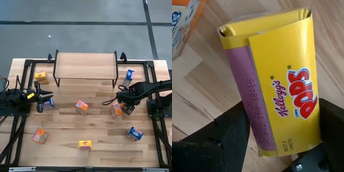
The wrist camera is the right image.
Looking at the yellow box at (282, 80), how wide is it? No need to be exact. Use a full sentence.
Edge to edge, the yellow box at (282, 80) spans 4cm.

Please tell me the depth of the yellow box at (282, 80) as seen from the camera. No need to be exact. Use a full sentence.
Looking through the camera, the yellow box at (282, 80) is about 8cm away.

